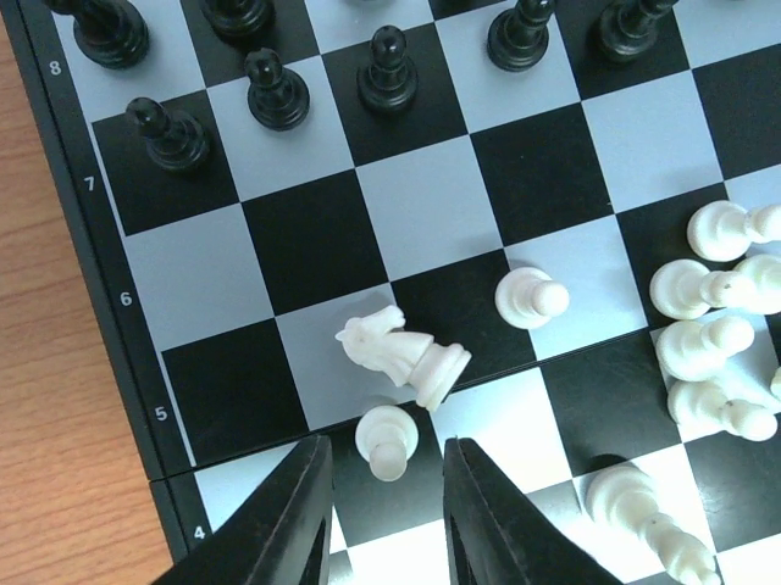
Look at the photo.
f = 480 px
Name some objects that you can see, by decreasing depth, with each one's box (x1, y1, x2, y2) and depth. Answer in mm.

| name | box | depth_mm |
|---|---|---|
| chessboard | [1, 0, 781, 585] | 127 |
| white chess piece | [668, 379, 777, 441] | 120 |
| white chess piece | [735, 254, 781, 314] | 119 |
| white chess piece | [649, 260, 757, 319] | 119 |
| white chess knight | [336, 306, 472, 412] | 119 |
| white chess piece | [687, 200, 781, 261] | 119 |
| black chess piece | [597, 0, 677, 63] | 118 |
| white chess piece | [355, 406, 419, 481] | 117 |
| black chess piece | [358, 26, 419, 113] | 117 |
| black chess piece | [487, 0, 555, 72] | 117 |
| black chess piece | [44, 0, 150, 69] | 117 |
| white chess pawn | [655, 316, 754, 381] | 116 |
| white chess piece | [586, 464, 721, 585] | 116 |
| black chess piece | [126, 98, 211, 173] | 116 |
| black chess piece | [245, 48, 310, 132] | 116 |
| white chess pawn | [494, 267, 570, 329] | 114 |

